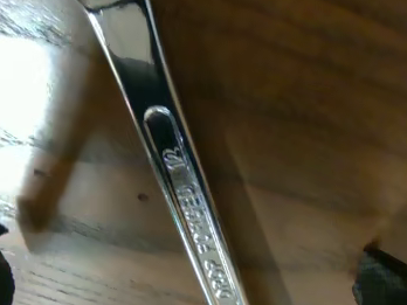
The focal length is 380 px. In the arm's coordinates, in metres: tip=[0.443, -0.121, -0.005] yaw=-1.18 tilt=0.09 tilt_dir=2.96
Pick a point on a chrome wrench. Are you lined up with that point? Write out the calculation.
Chrome wrench: at (173, 156)
Going straight down, the gripper lands at: (180, 264)
Offset right in the image ≈ -0.001 m
Offset up in the image ≈ 0.034 m
Image right, in the arm's axes = (cos(yaw), sin(yaw)) = (cos(-1.18), sin(-1.18)) = (0.381, -0.925)
Image up, in the arm's axes = (-sin(yaw), cos(yaw)) = (0.925, 0.381)
Move = offset right * image right + offset up * image up = -0.001 * (0.381, -0.925) + 0.034 * (0.925, 0.381) = (0.031, 0.014) m
New position = tip + move = (0.443, -0.121) + (0.031, 0.014) = (0.474, -0.107) m
Length of the move = sqrt(0.031^2 + 0.014^2) = 0.034 m
Lined up (within 0.02 m)? 0.034 >= 0.02, so no
